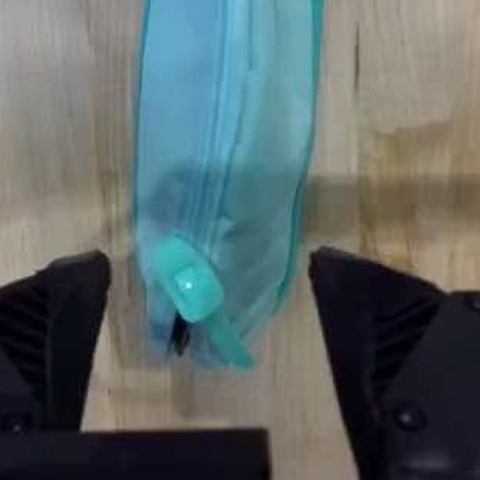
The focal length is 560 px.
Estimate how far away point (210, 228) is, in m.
0.201
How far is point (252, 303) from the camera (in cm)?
23.9
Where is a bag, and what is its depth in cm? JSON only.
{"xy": [234, 11], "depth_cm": 18.9}
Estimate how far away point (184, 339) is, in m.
0.227
